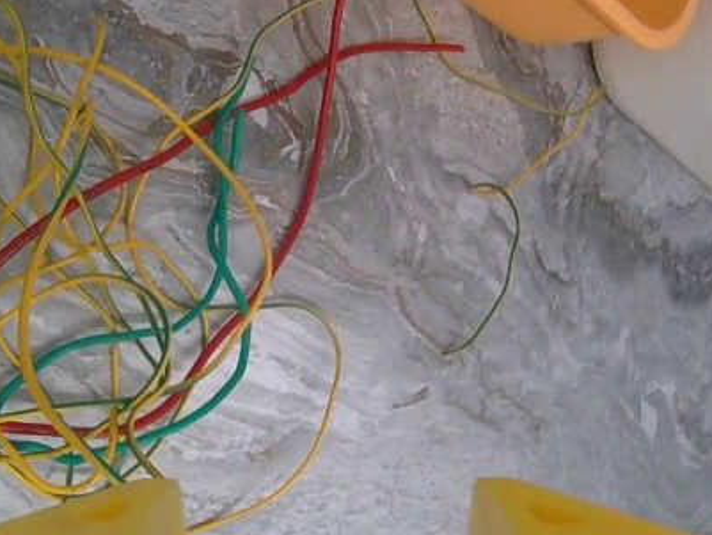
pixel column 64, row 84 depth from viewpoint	195mm
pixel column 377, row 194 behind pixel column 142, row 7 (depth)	75mm
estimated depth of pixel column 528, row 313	365mm
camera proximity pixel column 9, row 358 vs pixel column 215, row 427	pixel column 9, row 358
